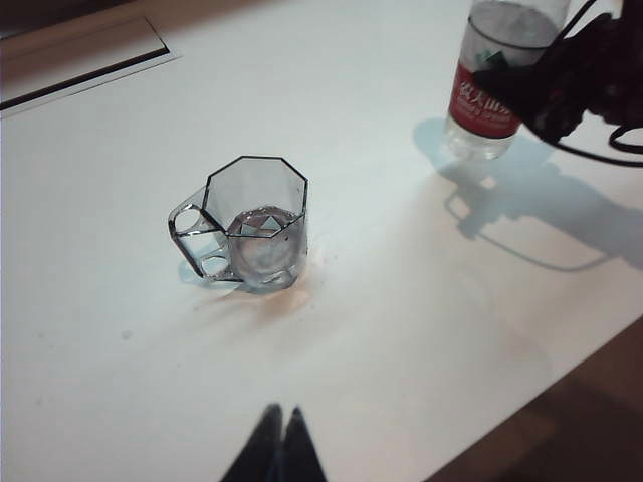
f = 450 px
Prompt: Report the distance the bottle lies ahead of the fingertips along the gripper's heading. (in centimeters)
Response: approximately 31.7 cm

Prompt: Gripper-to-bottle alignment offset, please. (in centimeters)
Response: right 14.1 cm; up 4.9 cm

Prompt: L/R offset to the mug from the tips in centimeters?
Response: left 6.6 cm

